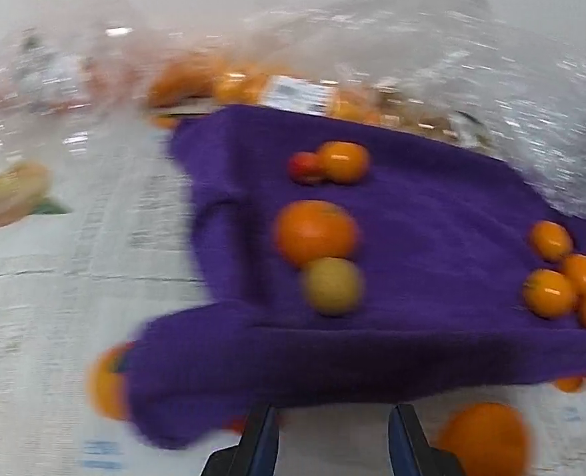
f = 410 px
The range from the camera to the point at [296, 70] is 39 cm.
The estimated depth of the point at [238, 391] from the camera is 14 cm.
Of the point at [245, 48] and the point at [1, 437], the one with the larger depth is the point at [245, 48].
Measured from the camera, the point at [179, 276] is 20 cm away.
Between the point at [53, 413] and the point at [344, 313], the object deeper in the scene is the point at [344, 313].
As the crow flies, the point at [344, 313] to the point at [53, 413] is 14 cm.
